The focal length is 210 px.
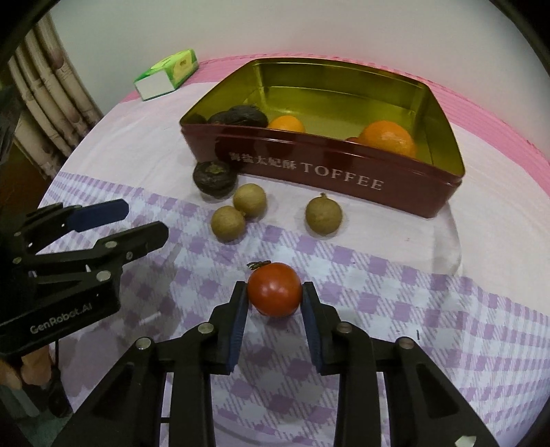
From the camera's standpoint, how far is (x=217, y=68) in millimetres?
340

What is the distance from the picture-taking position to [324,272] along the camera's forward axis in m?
0.13

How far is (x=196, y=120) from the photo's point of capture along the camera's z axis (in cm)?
17.4

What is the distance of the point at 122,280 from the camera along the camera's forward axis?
5.83 inches

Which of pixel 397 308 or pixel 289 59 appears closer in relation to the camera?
pixel 397 308

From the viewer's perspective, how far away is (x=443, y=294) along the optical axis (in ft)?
0.35

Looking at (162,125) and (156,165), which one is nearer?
(156,165)

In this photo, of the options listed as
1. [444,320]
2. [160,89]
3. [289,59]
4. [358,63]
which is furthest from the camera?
[160,89]

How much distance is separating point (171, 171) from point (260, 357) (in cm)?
19.2

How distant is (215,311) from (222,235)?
0.06m

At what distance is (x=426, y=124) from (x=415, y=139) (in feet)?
0.10

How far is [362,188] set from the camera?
0.14 meters

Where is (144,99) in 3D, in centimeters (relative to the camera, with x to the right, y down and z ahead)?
(-28.3, -29.6, 33.1)

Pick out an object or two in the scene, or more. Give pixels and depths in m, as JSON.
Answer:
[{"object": "green carton", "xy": [168, 74], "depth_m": 0.287}, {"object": "dark wrinkled fruit", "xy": [215, 177], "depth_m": 0.154}, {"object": "red toffee tin", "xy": [343, 179], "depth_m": 0.143}, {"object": "tomato", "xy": [275, 288], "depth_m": 0.107}]

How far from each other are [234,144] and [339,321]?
5.44 inches

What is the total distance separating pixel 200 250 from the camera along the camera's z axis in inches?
5.96

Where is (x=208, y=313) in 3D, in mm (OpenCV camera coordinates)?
(-43, 53, 129)

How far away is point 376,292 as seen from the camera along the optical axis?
0.397 ft
